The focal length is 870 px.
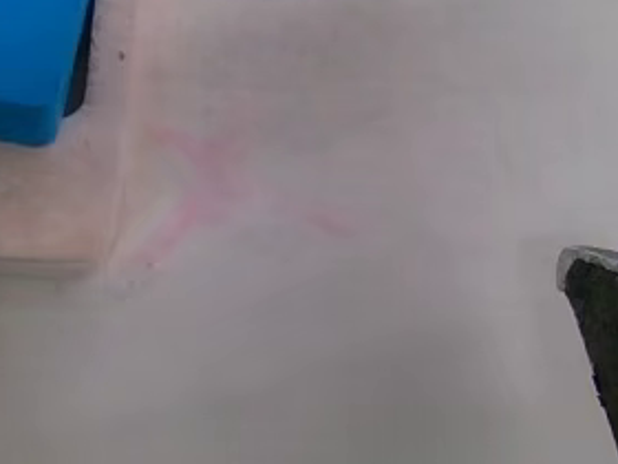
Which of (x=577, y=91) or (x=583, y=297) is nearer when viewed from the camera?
(x=583, y=297)

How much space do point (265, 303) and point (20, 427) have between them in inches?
1.30

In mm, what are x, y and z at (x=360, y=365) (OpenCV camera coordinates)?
(6, 16, 108)

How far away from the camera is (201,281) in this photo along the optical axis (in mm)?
107

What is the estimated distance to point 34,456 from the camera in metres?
0.094

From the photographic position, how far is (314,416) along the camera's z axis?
10.5 centimetres

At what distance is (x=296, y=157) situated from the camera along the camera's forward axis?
0.384 ft

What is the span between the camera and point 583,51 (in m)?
0.136

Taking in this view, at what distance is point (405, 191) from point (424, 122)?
11mm

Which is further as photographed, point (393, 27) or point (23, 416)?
point (393, 27)

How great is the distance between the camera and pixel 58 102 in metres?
0.098

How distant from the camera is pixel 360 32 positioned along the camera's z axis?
0.127 metres

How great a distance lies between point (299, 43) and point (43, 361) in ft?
0.187

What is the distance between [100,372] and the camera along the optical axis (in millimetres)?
100

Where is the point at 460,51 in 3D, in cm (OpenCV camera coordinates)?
(2.2, -2.6, 13.1)

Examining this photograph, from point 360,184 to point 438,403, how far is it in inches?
1.18

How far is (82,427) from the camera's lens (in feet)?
0.318

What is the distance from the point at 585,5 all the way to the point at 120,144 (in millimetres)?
76

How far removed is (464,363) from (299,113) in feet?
0.128

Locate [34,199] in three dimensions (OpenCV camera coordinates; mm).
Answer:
(-33, -4, 101)
